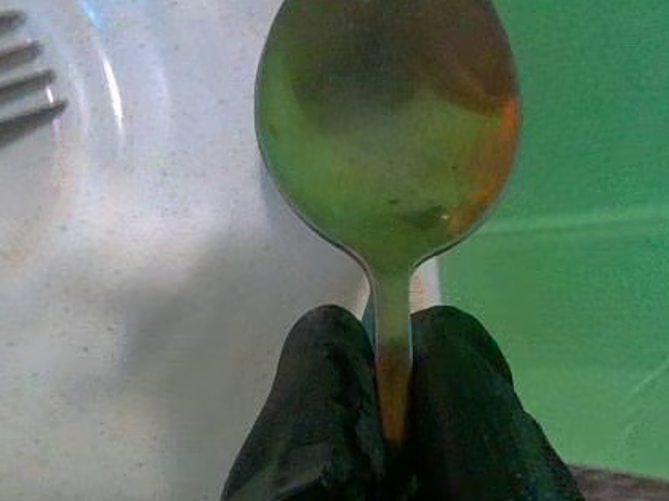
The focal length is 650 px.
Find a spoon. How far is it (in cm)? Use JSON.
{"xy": [389, 104], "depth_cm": 11.0}
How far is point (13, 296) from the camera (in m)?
0.13
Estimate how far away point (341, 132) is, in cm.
11.2
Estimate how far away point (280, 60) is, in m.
0.12
